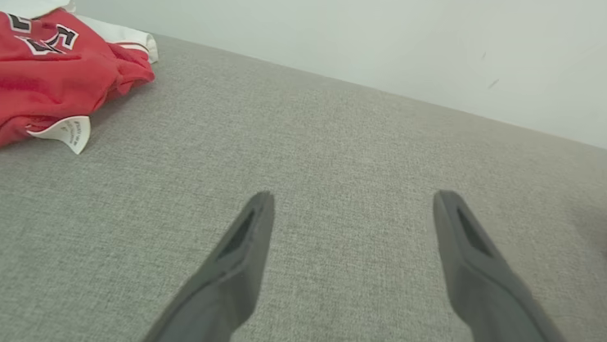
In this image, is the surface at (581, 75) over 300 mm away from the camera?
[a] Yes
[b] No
[a]
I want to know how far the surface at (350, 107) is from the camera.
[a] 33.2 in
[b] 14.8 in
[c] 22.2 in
[b]
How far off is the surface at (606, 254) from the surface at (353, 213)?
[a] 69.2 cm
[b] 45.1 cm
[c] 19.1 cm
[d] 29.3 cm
[c]
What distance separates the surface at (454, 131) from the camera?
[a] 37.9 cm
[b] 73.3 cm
[a]
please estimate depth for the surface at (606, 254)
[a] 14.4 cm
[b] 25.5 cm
[b]
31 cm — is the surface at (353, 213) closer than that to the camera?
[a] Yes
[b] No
[a]
